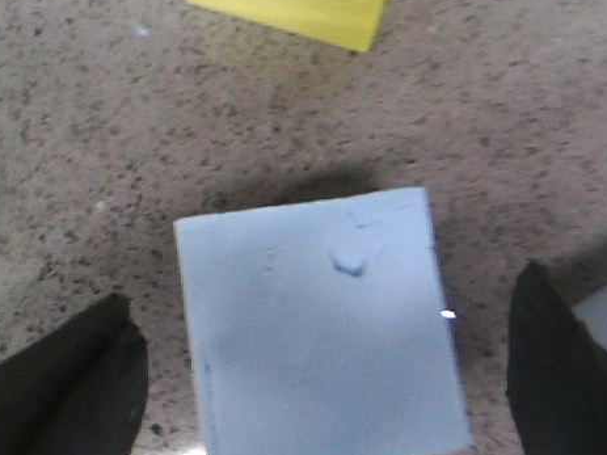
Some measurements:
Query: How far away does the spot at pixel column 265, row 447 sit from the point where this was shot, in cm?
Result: 14.4
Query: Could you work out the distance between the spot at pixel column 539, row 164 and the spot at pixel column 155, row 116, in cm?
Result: 12.8
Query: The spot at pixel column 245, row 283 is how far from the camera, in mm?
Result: 147
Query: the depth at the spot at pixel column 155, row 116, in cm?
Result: 21.0
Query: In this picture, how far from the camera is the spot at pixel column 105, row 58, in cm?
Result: 21.2
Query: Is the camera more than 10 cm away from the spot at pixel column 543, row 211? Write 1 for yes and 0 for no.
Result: 1
